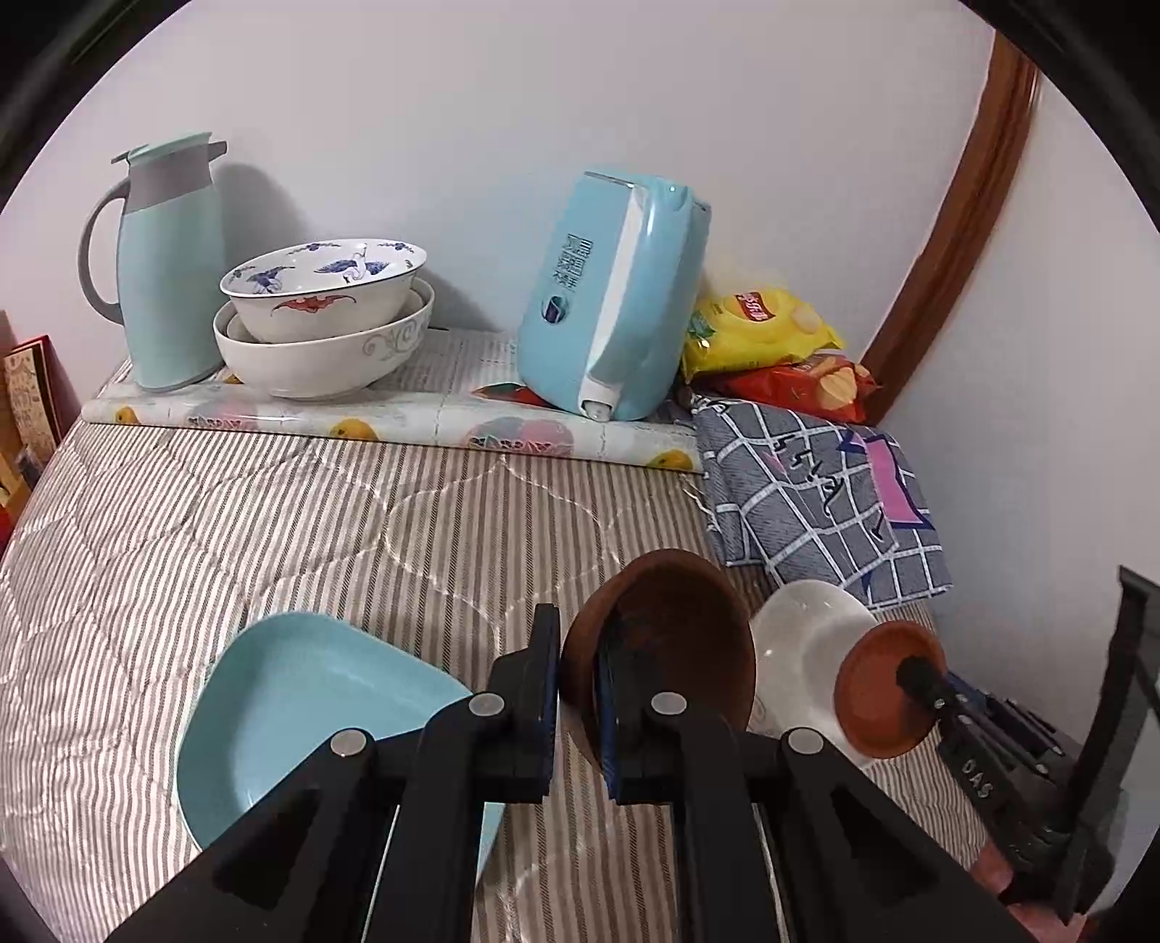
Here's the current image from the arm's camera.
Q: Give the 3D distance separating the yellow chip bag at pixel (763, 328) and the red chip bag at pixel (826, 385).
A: 8.5 centimetres
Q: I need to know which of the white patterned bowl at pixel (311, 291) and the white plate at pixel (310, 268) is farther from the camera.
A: the white plate
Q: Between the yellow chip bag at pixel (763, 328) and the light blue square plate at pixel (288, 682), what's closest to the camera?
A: the light blue square plate
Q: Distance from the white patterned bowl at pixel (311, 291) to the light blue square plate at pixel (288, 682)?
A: 23.2 centimetres
